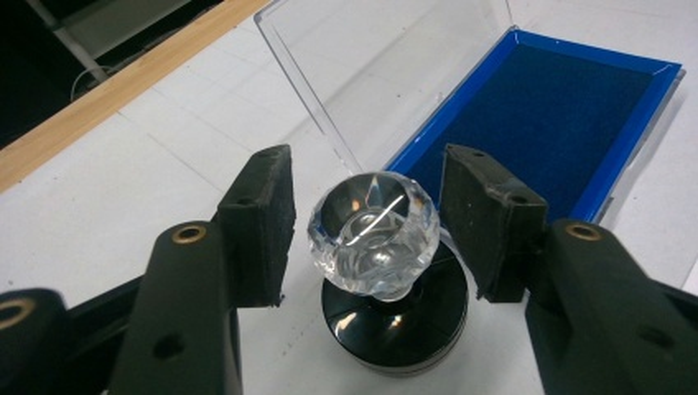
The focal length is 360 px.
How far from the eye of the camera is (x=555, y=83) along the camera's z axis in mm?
178

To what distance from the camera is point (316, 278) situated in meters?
0.16

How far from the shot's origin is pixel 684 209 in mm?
144

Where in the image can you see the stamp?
(374, 239)

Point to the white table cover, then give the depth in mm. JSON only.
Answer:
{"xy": [124, 173], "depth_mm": 228}

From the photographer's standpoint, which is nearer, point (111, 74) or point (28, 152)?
point (28, 152)

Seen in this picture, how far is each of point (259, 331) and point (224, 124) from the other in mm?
143

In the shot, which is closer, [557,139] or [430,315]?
[430,315]

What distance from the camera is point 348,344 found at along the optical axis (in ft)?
0.39

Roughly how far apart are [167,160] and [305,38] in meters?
0.13

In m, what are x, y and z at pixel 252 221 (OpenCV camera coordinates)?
(-0.021, 0.005, 0.080)

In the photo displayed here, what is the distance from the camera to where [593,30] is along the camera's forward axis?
0.22 metres

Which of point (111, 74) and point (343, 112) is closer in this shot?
point (343, 112)

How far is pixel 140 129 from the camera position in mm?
253

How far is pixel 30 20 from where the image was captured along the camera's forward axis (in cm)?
116.3

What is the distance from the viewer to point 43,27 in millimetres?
1191

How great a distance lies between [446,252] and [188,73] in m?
0.25

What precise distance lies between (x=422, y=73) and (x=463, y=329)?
0.516 feet

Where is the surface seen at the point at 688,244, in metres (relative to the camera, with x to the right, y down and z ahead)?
(0.132, 0.018, 0.137)
